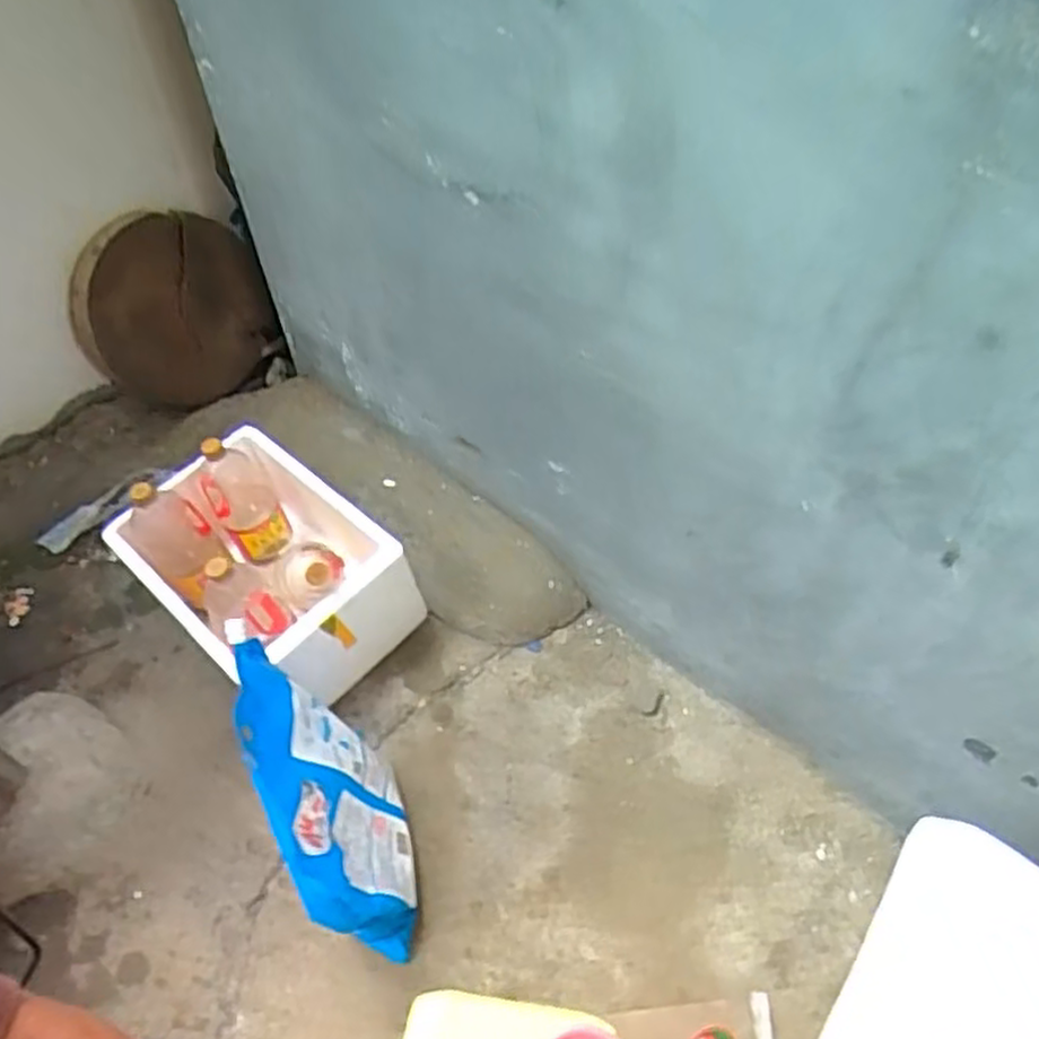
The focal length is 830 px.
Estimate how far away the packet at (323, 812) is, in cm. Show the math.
Opposite edges: (240, 618), (373, 950)
True size ≈ 48.3 cm
Size in pixels = √((373 - 240)² + (950 - 618)²) = 358 px
Distance from the camera = focal length · true size / size in pixels = 830 · 48.3 / 358 = 112.0 cm
